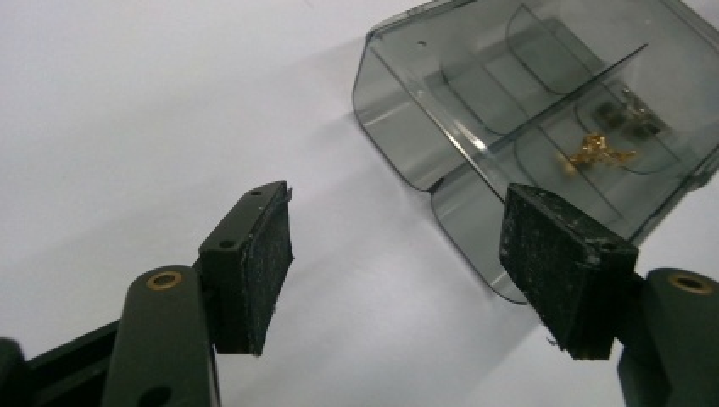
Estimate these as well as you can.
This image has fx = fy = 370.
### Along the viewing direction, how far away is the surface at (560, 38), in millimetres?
247mm.

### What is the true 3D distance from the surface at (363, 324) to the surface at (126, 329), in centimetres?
10.1cm.

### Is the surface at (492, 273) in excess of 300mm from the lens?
No.

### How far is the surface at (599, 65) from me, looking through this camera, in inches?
9.6in.

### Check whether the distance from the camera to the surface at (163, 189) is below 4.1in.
No.

